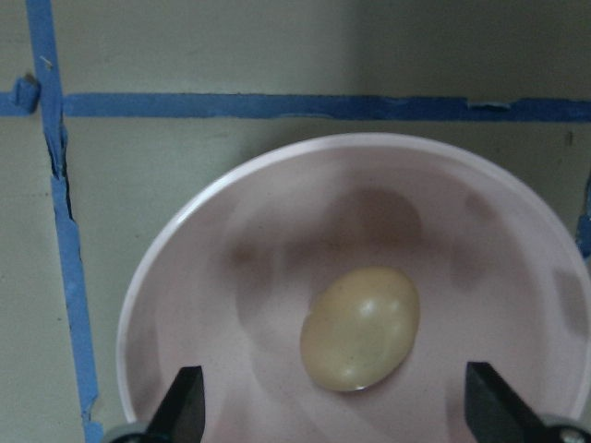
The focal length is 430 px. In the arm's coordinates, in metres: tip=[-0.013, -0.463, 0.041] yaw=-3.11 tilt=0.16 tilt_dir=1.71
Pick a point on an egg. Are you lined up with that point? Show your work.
Egg: at (360, 328)
Spot straight below the gripper: (329, 364)
Offset right in the image ~ 0.012 m
Offset up in the image ~ 0.015 m
Image right, in the arm's axes = (cos(yaw), sin(yaw)) = (cos(-3.11), sin(-3.11)) = (-1.000, -0.032)
Image up, in the arm's axes = (-sin(yaw), cos(yaw)) = (0.032, -1.000)
Move = offset right * image right + offset up * image up = 0.012 * (-1.000, -0.032) + 0.015 * (0.032, -1.000) = (-0.012, -0.015) m
Goal = tip + move = (-0.013, -0.463) + (-0.012, -0.015) = (-0.025, -0.478) m
Length of the move = sqrt((-0.012)**2 + (-0.015)**2) = 0.019 m
Lined up (within 0.02 m)? 0.019 < 0.02, so yes
